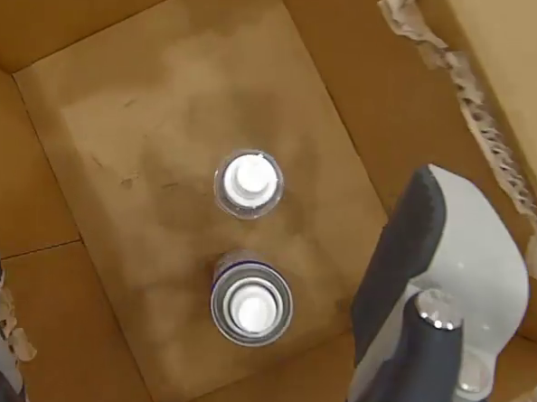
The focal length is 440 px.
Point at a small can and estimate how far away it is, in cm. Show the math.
Pixel: (251, 303)
Opposite edges: (244, 345), (259, 257)
Apparent size = √((259 - 244)² + (345 - 257)²) = 89 px
Real size ≈ 4.4 cm
Depth = focal length × real size / apparent size = 440 × 4.4 / 89 = 21.8 cm
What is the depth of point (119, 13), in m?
0.332
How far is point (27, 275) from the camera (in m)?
0.234
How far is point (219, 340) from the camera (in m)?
0.318
